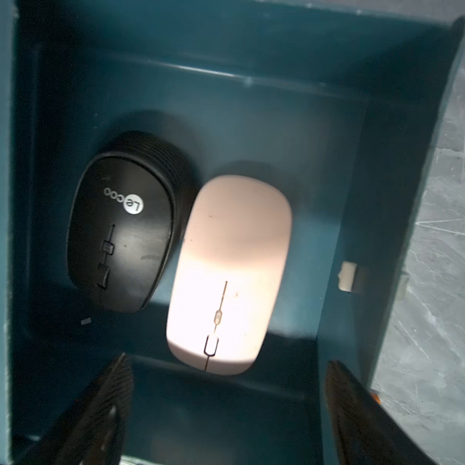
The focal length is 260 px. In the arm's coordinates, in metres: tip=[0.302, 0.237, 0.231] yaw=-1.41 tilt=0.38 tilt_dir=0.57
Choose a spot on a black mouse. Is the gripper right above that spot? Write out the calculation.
Black mouse: pixel (119, 229)
Where the gripper would land: (252, 317)
Error right in the image ≈ -0.070 m
Error up in the image ≈ 0.045 m
Image right, in the arm's axes = (cos(yaw), sin(yaw)) = (cos(-1.41), sin(-1.41)) = (0.160, -0.987)
Image up, in the arm's axes = (-sin(yaw), cos(yaw)) = (0.987, 0.160)
Move = error right × image right + error up × image up = -0.070 × (0.160, -0.987) + 0.045 × (0.987, 0.160) = (0.033, 0.076) m
New position = tip + move = (0.302, 0.237) + (0.033, 0.076) = (0.335, 0.313) m
Length of the move = √(0.033² + 0.076²) = 0.083 m
Lined up (within 0.02 m)? 0.083 ≥ 0.02, so no
